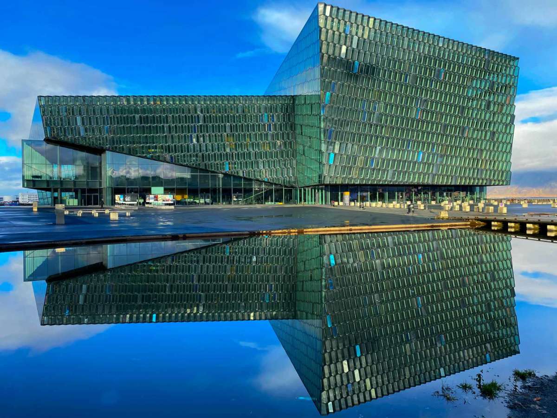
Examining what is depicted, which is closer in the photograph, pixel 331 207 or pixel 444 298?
pixel 444 298

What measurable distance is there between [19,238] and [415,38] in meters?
75.9

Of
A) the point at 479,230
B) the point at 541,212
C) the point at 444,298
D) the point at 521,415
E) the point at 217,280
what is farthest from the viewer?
the point at 541,212

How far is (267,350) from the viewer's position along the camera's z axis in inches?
288

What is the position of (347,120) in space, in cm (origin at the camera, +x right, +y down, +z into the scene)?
(1182, -1525, 7406)

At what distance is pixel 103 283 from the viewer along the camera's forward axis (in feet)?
39.3

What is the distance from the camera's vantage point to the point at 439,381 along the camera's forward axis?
623cm

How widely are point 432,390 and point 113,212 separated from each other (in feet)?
115

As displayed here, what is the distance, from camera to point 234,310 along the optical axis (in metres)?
9.90

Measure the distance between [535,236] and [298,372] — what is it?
85.9ft

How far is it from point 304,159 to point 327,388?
7421 centimetres

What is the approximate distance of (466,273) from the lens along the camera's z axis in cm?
1357

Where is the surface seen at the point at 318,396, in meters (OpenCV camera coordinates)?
(0.54, 2.54, 5.84)

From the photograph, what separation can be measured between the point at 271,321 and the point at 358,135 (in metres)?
69.7

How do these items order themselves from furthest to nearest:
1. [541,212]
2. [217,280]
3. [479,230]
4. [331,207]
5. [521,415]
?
[331,207], [541,212], [479,230], [217,280], [521,415]

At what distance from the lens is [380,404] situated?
18.5 feet

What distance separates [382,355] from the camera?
706 cm

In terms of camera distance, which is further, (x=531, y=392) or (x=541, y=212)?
(x=541, y=212)

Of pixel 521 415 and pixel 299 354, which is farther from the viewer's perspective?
pixel 299 354

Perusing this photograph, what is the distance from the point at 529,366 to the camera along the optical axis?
654cm

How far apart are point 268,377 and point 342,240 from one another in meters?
16.2

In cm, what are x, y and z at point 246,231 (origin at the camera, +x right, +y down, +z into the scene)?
(-189, 135, 2534)

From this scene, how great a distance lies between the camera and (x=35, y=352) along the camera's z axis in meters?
7.14
